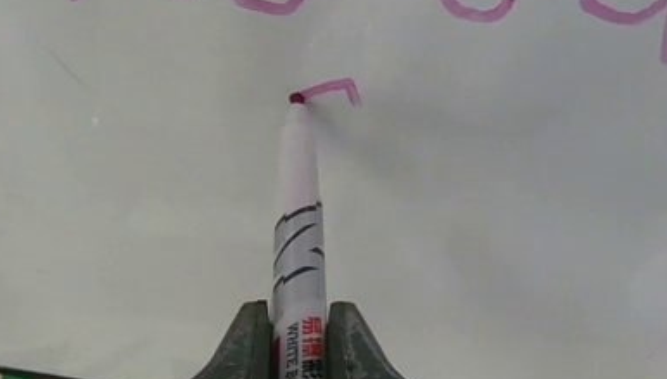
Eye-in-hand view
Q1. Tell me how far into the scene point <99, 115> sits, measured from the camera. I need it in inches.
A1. Somewhere near 7 in.

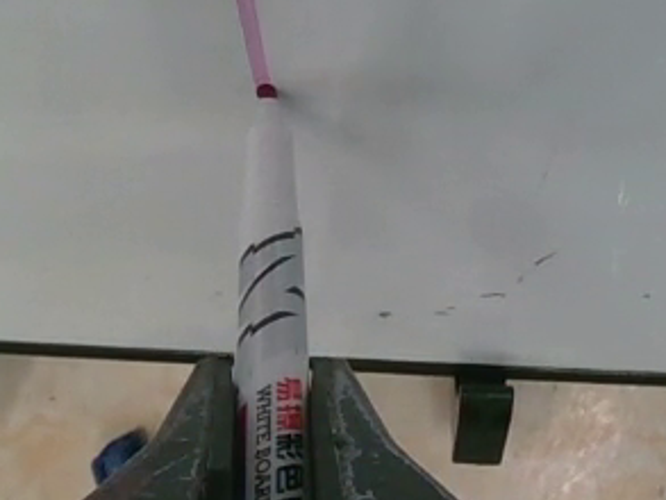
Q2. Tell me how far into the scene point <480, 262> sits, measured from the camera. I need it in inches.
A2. Somewhere near 8 in.

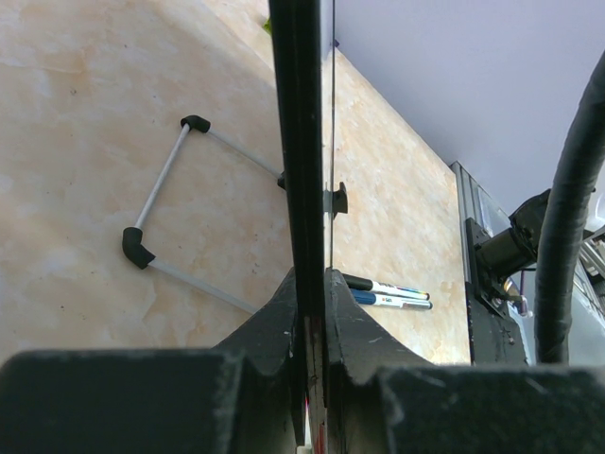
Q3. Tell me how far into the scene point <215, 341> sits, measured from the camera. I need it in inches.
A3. Somewhere near 10 in.

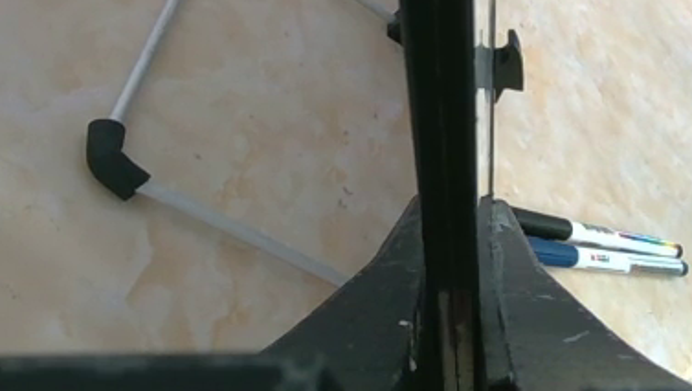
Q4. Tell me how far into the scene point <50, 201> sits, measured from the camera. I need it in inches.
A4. Somewhere near 9 in.

